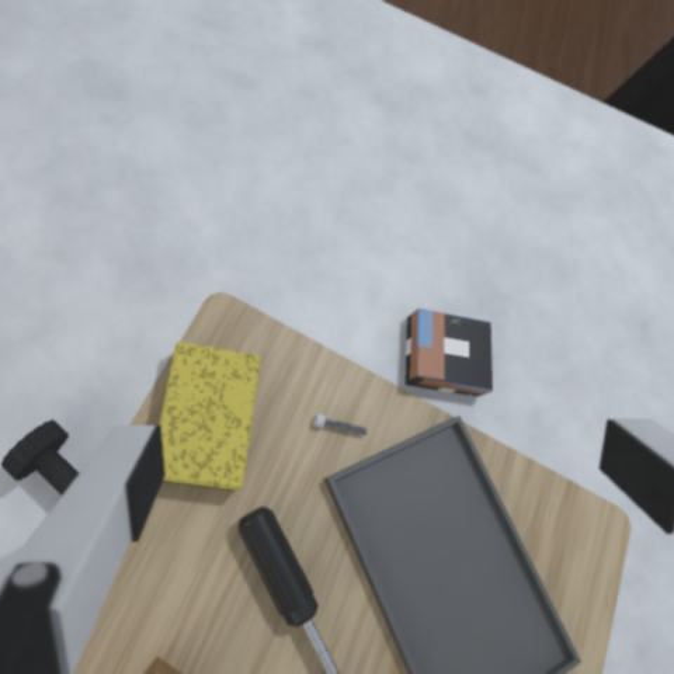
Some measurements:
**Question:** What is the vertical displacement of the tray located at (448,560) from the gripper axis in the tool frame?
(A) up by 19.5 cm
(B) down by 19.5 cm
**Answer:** B

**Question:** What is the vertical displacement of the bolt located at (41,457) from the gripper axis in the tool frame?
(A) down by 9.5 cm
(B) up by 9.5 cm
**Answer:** A

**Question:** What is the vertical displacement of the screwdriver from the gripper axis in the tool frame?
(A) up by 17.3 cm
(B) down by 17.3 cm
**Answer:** B

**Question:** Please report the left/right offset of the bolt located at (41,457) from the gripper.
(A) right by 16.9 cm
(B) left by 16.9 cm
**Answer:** B

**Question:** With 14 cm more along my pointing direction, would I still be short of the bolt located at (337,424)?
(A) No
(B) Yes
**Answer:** B

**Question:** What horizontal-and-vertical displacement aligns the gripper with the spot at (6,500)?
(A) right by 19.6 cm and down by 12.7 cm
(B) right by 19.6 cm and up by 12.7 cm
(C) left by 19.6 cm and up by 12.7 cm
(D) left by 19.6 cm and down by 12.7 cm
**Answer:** D

